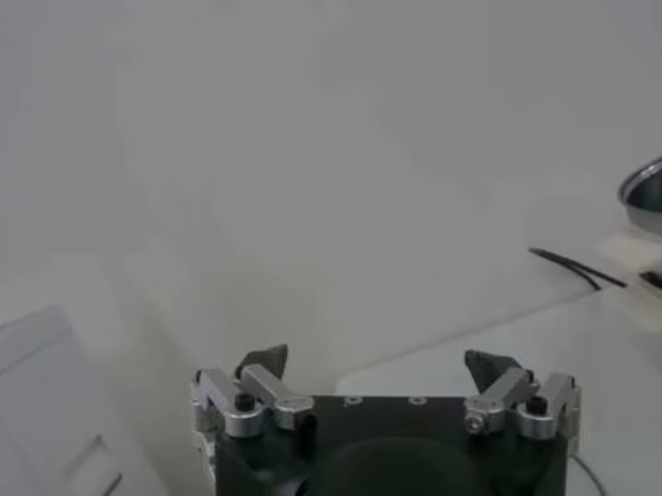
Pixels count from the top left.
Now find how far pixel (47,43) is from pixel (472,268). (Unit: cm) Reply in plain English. Approximately 70.6 centimetres.
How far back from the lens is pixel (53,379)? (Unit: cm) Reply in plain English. 59.8 centimetres, roughly.
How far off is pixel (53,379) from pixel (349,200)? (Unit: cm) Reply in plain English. 47.2 centimetres or so.
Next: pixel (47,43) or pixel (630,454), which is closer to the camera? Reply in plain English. I'd say pixel (630,454).
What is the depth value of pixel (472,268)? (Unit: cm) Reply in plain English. 69.0 centimetres or so.
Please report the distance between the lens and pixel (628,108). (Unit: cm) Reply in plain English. Estimated at 62.3 centimetres.
